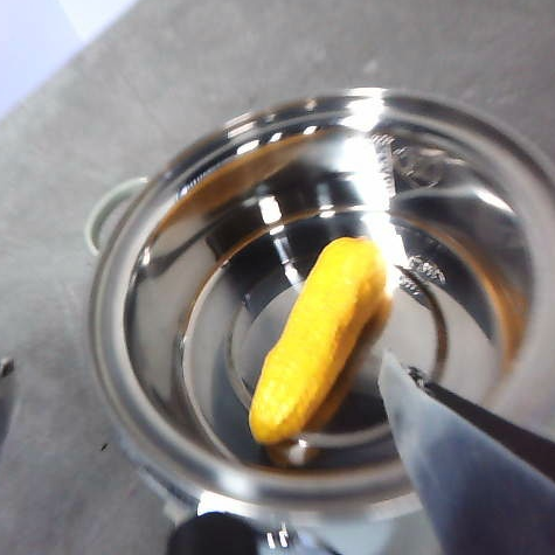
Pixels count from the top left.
If you measured the yellow corn at pixel column 318, row 338 with a tape, what would you get along its longest side (m)? Answer: 0.127
Measure the width of the yellow corn at pixel column 318, row 338 from the image. [m] Answer: 0.040
Could you estimate how far the yellow corn at pixel column 318, row 338 is from the camera (m)? Answer: 0.280
